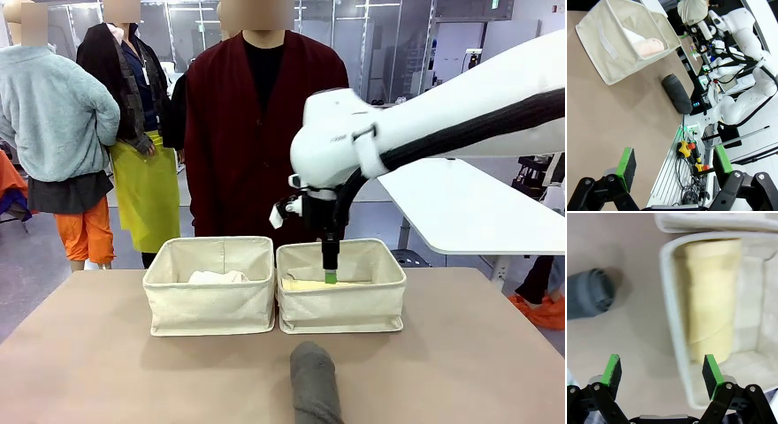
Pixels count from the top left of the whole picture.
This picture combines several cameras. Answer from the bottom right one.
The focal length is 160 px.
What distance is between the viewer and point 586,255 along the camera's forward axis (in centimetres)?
25.2

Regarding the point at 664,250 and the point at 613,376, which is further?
the point at 664,250

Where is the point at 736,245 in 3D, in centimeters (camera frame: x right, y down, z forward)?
(8.8, -9.9, 19.0)

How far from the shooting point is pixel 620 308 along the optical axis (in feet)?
0.988

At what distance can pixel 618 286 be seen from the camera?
0.282 meters

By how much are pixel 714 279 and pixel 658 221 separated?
0.137m

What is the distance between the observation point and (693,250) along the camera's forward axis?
20.0 cm

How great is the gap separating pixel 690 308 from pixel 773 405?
642mm

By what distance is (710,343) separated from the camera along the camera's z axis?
25.8cm

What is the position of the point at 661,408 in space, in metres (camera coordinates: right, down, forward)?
(-0.032, 0.277, 0.439)

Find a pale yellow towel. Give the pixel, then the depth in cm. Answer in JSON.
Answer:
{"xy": [713, 300], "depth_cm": 22.3}

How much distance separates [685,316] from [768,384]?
0.224m

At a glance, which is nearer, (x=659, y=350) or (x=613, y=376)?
(x=613, y=376)

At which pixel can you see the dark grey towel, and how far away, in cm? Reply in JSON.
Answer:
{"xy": [570, 300], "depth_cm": 21.4}

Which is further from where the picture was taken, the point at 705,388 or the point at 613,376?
the point at 705,388

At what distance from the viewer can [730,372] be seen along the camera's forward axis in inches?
12.46

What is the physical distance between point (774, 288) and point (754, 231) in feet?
0.542

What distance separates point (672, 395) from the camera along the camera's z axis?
41.2 cm

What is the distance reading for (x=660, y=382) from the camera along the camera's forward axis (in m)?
0.387
